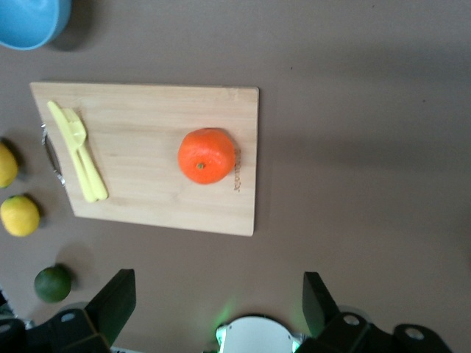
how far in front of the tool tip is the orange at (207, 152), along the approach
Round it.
20cm
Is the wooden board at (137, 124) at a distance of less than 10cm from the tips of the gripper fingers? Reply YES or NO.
NO
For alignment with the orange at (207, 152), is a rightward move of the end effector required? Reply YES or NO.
NO
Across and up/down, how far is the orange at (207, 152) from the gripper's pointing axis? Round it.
left 3cm and up 8cm
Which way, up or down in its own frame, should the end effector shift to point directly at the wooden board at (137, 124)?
up
